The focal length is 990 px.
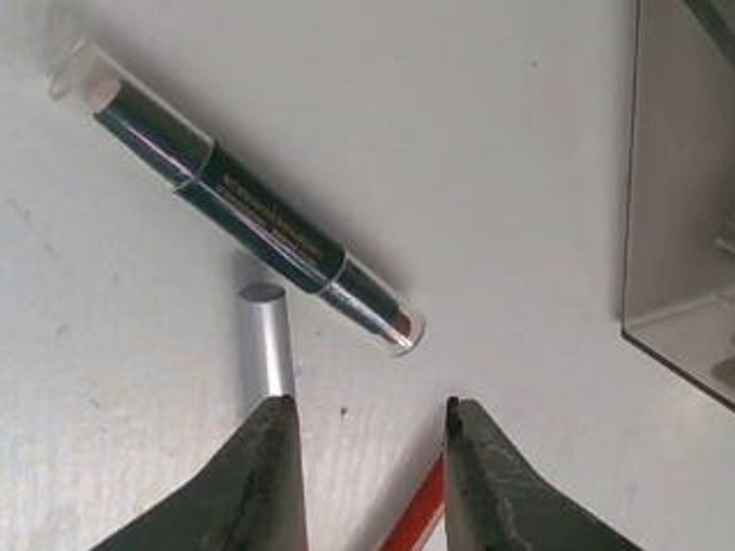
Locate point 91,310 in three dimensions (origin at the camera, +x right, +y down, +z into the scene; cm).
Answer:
(-7.1, 0.9, 25.6)

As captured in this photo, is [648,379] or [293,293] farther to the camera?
[648,379]

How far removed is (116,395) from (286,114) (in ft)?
0.290

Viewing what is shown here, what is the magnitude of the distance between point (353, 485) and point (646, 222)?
125 millimetres

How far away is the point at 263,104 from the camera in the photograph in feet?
0.845

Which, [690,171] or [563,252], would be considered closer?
[690,171]

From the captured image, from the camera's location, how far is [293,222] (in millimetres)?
257

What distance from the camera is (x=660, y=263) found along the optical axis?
1.019ft

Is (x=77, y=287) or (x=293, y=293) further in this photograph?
(x=293, y=293)

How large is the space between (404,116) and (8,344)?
0.121 meters

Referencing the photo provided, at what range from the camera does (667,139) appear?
0.296m

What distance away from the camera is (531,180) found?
30.3cm

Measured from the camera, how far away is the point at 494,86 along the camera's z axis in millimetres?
286

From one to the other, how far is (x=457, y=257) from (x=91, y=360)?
0.111m

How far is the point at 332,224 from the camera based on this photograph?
0.278 meters

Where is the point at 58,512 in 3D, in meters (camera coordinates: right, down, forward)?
(-0.085, 0.066, 0.272)

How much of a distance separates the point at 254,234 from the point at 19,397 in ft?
0.244

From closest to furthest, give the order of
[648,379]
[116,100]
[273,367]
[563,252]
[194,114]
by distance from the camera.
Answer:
[116,100] → [194,114] → [273,367] → [563,252] → [648,379]

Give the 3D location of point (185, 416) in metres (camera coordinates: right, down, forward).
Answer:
(-0.051, 0.040, 0.279)

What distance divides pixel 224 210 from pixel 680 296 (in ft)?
0.476

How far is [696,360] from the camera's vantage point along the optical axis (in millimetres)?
305

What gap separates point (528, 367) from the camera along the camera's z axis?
12.94 inches

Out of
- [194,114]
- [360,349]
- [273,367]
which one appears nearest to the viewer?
[194,114]
